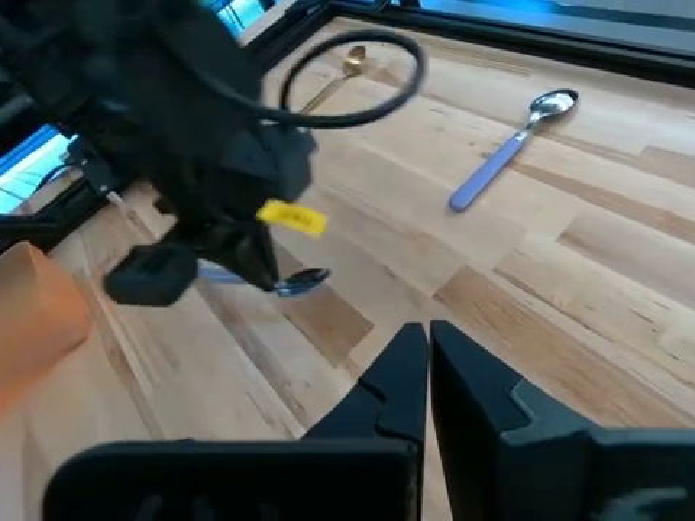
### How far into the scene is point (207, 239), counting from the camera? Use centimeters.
roughly 32.2 centimeters

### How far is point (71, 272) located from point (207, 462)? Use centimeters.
roughly 63.1 centimeters

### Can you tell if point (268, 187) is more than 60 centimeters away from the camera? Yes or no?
no

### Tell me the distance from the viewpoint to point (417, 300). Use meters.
roughly 0.359 meters

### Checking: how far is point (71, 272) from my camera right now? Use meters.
roughly 0.581 meters

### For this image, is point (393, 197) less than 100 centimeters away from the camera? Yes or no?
yes

